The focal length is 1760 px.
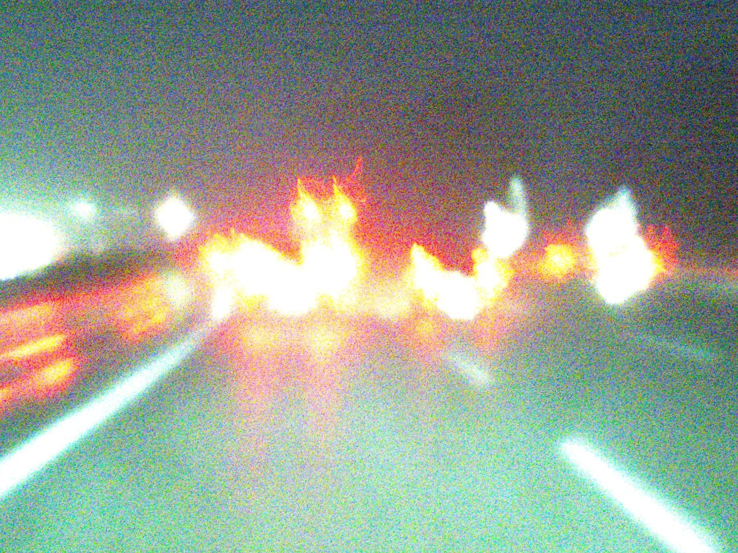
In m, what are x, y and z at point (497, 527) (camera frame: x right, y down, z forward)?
(0.69, 1.33, 9.41)

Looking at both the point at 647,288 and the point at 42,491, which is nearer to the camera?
the point at 42,491

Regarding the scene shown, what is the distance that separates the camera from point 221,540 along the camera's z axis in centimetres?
888

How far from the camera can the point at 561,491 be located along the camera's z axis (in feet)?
35.5

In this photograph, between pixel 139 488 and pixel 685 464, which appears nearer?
pixel 139 488

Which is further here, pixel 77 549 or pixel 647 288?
pixel 647 288

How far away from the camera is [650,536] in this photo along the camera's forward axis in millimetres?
9234

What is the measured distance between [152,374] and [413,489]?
10.1 m

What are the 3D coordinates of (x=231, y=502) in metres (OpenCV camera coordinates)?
(-0.79, 1.29, 10.13)

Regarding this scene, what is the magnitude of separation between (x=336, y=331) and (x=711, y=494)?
2251 centimetres

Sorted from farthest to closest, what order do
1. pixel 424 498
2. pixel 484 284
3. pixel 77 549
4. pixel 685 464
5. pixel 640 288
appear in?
pixel 640 288, pixel 484 284, pixel 685 464, pixel 424 498, pixel 77 549

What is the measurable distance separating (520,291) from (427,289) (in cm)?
198

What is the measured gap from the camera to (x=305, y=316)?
3279 centimetres

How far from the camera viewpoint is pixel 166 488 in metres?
11.0

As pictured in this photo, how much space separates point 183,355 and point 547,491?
43.7 feet

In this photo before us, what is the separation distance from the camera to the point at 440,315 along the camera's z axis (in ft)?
122

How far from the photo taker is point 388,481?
11123mm

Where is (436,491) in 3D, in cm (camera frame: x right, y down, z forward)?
(41, 131, 1077)

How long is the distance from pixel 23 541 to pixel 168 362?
13183 mm

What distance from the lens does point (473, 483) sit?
11260 mm

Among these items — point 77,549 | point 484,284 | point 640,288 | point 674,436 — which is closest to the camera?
point 77,549

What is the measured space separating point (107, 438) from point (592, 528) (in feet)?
19.0

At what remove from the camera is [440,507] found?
9.92 m
